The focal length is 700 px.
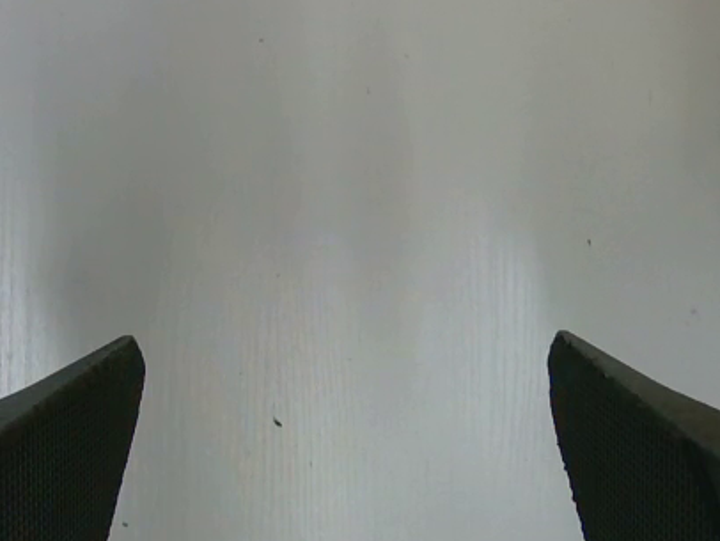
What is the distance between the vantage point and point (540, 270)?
35.1 cm

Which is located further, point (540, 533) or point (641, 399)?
point (540, 533)

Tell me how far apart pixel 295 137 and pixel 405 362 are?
114 millimetres

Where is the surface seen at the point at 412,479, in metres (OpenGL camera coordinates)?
(0.024, -0.098, -0.326)

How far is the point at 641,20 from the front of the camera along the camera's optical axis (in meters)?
0.372

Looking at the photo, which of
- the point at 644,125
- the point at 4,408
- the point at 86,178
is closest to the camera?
the point at 4,408

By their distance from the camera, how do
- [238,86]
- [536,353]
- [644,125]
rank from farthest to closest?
1. [644,125]
2. [536,353]
3. [238,86]

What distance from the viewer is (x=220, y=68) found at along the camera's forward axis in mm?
287

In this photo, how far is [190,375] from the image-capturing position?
0.937 ft

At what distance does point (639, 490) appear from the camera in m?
0.103

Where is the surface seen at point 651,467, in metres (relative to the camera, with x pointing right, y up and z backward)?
(0.041, -0.028, -0.098)

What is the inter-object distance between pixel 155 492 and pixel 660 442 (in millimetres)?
233

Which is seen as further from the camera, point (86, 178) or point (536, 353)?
point (536, 353)

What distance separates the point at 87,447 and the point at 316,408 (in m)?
0.193

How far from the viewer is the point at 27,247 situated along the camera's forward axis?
260mm

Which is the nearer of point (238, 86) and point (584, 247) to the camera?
point (238, 86)

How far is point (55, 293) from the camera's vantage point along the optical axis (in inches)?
10.42

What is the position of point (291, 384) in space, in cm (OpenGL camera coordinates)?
(-3.0, -4.9, -30.2)

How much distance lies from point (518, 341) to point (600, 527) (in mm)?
231

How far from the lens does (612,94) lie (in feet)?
1.201

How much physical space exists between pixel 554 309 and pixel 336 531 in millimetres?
152

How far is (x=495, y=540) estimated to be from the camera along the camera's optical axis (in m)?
0.345
